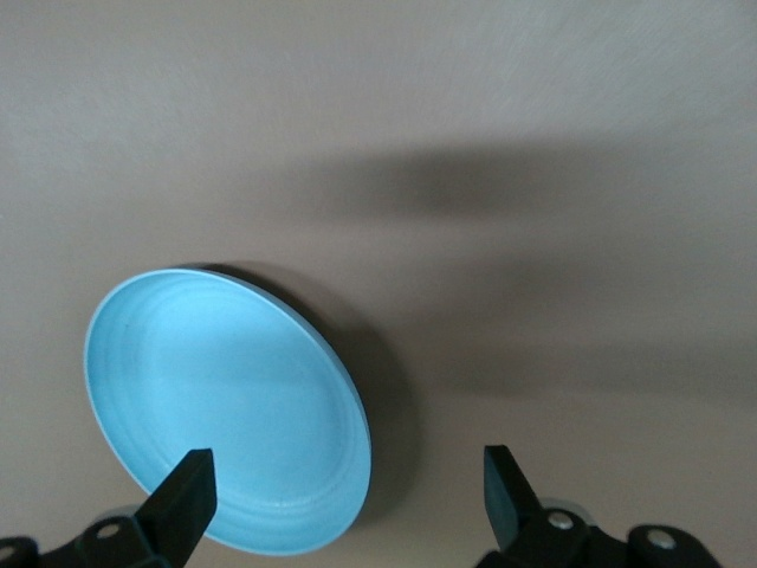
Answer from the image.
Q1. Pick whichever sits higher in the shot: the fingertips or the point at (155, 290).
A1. the point at (155, 290)

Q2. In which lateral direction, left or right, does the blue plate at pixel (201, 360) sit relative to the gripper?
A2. left

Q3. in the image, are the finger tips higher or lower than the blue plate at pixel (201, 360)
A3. lower

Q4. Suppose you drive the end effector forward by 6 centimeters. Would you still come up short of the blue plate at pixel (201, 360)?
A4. yes

